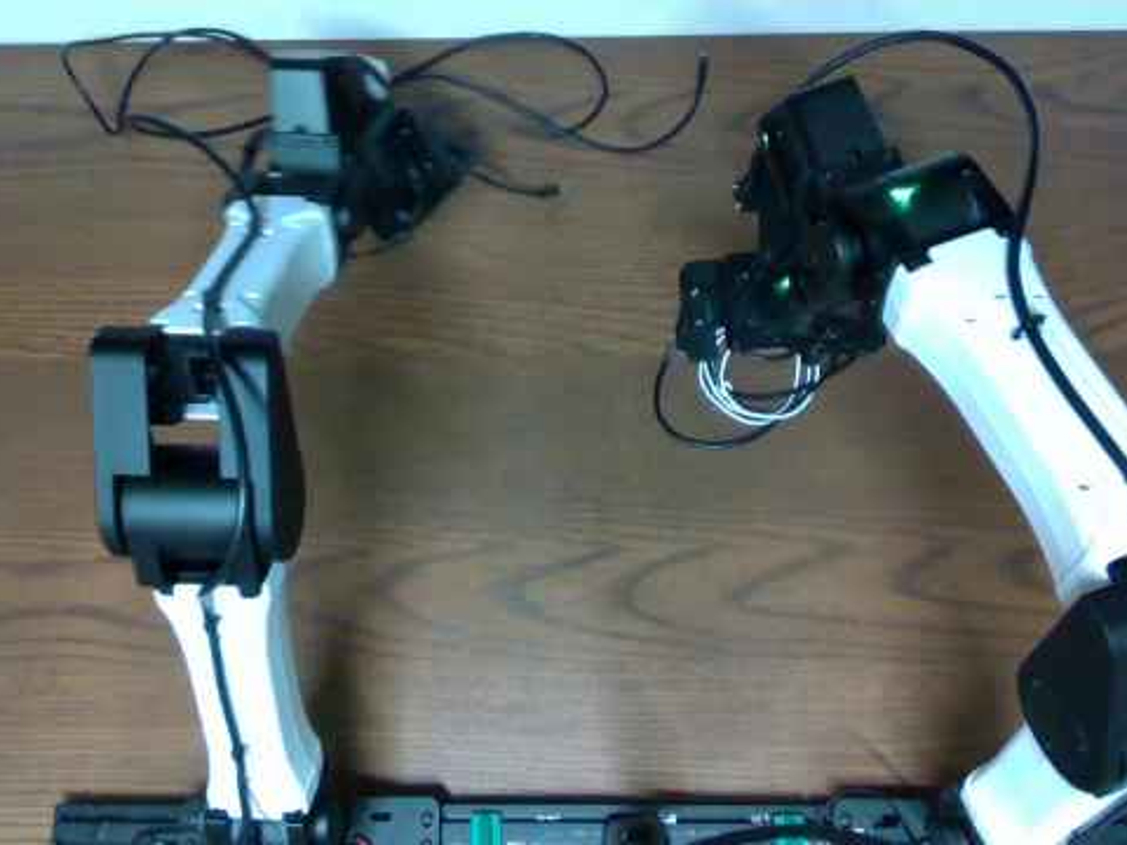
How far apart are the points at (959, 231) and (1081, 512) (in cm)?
15.3
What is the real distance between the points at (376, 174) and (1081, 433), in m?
0.543
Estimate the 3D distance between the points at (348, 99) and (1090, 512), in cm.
56.3
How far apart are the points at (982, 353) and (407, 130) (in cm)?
51.3
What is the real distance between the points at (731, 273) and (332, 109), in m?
0.307
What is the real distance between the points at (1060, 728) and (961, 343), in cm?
18.1
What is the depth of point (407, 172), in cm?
84.7
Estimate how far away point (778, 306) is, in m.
0.689
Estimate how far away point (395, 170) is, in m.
0.837
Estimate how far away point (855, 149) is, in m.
0.599
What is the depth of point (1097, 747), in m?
0.457
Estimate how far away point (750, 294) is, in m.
0.707
